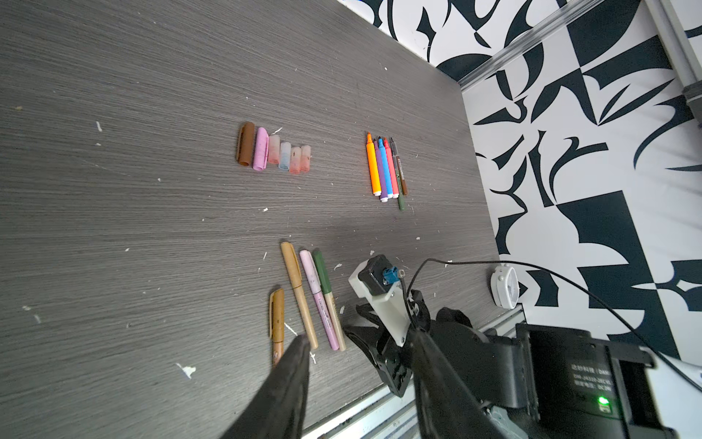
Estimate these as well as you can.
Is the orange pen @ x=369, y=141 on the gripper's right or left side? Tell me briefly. Measured against the claw, the orange pen @ x=369, y=141 lies right.
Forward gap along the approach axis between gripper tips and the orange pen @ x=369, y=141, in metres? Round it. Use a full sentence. Along the gripper's pointing direction, the orange pen @ x=369, y=141 lies ahead of the fingertips by 0.43 m.
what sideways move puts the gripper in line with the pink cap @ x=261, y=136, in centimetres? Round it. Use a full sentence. The horizontal offset in the image from the tool tip to the pink cap @ x=261, y=136 is 13 cm left.
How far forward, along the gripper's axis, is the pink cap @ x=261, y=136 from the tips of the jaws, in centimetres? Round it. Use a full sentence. Along the tool axis, the pink cap @ x=261, y=136 sits beyond the tool tip by 29 cm.
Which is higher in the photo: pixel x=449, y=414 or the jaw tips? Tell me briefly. The jaw tips are higher in the photo.
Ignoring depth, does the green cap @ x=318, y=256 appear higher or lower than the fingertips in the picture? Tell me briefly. The green cap @ x=318, y=256 is higher in the picture.
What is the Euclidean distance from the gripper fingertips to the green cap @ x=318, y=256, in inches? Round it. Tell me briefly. The green cap @ x=318, y=256 sits 11 in from the gripper's fingertips.
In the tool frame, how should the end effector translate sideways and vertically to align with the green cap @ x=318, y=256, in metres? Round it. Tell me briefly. Shift 0.06 m left and 0.13 m down.
